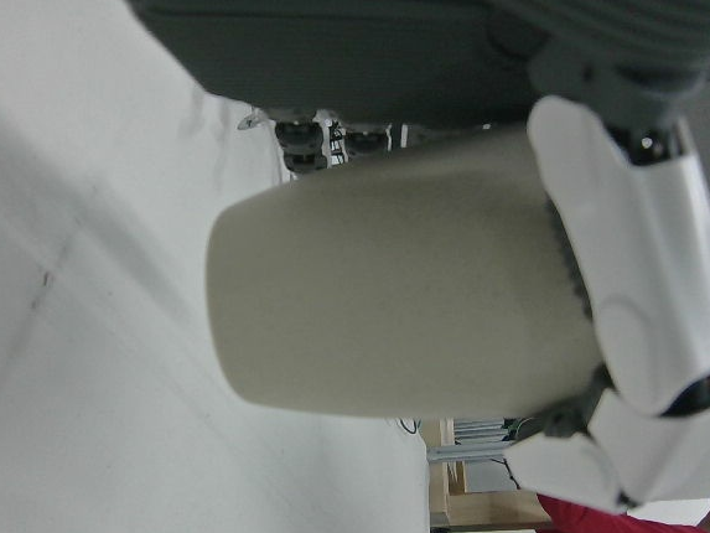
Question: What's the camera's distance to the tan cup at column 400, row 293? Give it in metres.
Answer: 0.111 m

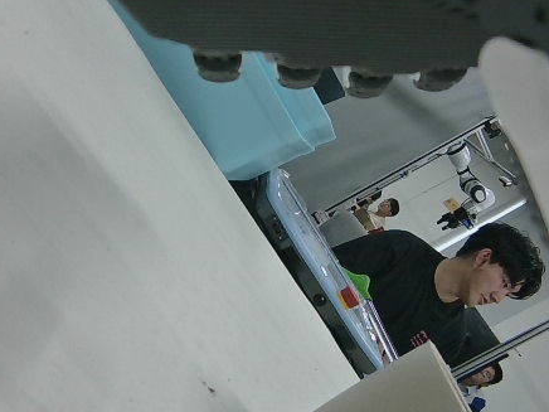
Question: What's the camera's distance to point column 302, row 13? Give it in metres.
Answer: 0.086 m

